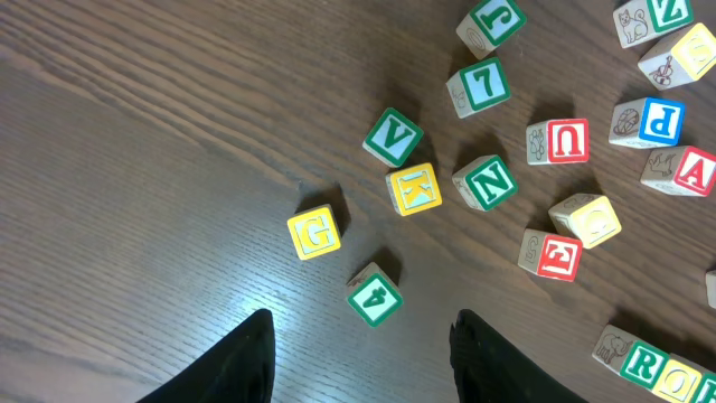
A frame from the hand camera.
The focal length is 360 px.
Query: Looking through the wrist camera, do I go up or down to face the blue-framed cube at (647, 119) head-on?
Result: up
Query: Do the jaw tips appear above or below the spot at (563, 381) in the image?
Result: above
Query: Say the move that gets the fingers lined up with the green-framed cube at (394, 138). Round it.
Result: right 2cm / up 0cm
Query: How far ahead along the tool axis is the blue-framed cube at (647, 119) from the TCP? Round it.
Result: 18cm
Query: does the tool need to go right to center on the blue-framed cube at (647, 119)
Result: yes
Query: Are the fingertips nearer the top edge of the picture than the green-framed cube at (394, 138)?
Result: no
